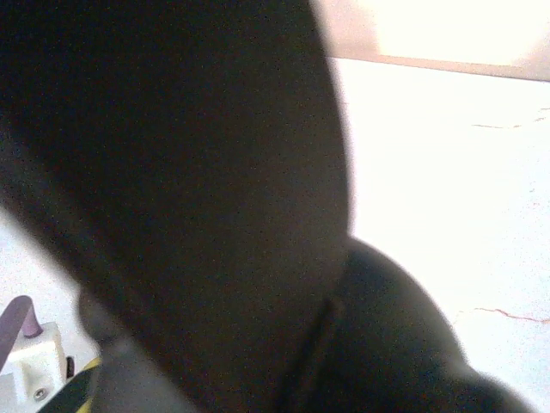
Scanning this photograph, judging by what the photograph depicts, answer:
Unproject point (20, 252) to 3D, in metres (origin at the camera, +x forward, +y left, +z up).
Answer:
(0.387, 0.293, -0.053)

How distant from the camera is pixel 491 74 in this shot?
34.1 cm

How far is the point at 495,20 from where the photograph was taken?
0.311 m

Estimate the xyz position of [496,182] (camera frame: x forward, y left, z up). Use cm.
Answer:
(28.1, -18.7, 2.0)

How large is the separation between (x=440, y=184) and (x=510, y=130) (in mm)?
86

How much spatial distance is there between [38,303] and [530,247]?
1.466 ft

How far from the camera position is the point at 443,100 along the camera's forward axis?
0.339 metres

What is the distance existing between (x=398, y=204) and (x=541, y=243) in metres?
0.105

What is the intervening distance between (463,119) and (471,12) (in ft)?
0.324

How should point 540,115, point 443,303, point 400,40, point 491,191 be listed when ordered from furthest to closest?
point 400,40, point 540,115, point 491,191, point 443,303

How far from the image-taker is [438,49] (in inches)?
14.03

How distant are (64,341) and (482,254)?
36.9 cm

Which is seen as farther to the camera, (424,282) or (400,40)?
(400,40)

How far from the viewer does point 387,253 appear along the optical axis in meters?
0.275

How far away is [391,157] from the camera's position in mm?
321

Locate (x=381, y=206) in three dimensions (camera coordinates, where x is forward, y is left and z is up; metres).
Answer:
(0.297, -0.095, 0.000)

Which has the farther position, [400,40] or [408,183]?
[400,40]

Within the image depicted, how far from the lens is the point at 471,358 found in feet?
0.733

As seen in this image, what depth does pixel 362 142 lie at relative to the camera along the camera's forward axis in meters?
0.339

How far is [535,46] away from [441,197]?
176 mm

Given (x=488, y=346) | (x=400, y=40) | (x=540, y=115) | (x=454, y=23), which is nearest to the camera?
(x=488, y=346)

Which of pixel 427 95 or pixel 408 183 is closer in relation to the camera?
pixel 408 183

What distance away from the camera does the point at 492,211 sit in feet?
0.885
